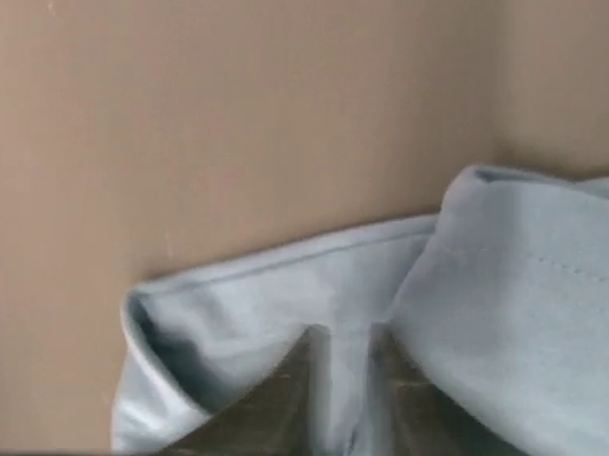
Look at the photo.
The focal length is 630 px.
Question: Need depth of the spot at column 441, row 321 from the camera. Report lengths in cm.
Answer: 14.8 cm.

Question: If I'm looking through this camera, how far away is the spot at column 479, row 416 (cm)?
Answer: 15.1 cm.

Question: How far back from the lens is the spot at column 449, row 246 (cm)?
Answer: 14.3 cm.

